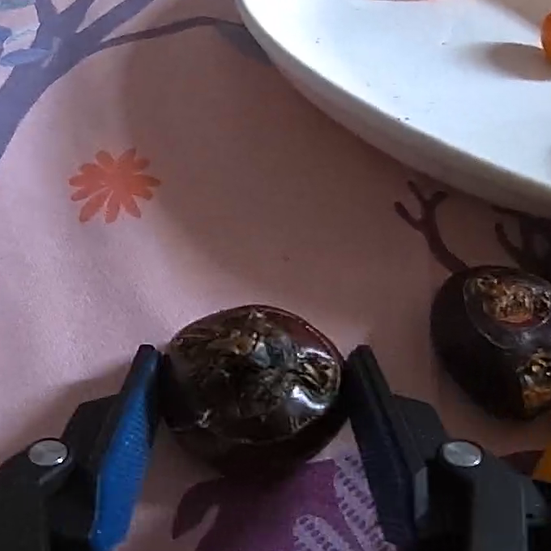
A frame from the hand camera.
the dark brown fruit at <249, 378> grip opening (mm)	39
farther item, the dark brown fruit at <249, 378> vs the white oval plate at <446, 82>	white oval plate
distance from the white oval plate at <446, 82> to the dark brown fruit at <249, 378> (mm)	173
